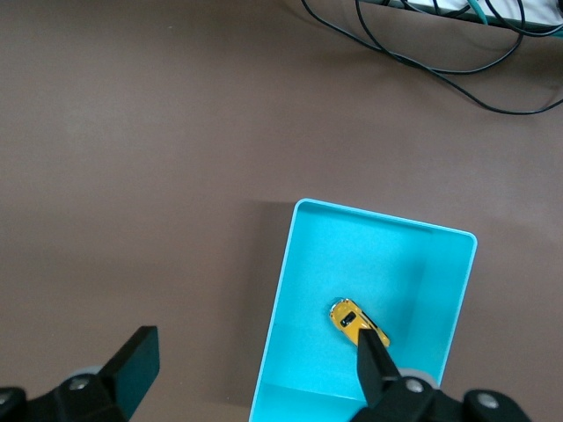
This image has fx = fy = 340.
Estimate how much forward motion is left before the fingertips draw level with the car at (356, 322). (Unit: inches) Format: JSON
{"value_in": 12}
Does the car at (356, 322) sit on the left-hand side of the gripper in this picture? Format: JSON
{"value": false}
